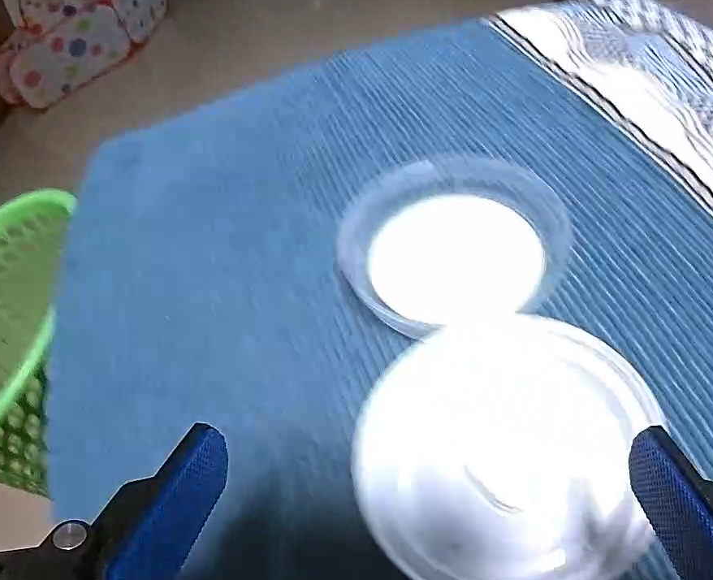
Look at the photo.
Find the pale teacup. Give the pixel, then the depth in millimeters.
I can't answer that: there isn't a pale teacup in the photo.
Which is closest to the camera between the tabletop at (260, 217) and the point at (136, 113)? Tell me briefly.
The tabletop at (260, 217), I think.
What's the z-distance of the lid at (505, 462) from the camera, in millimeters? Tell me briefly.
Maybe 131 millimetres.
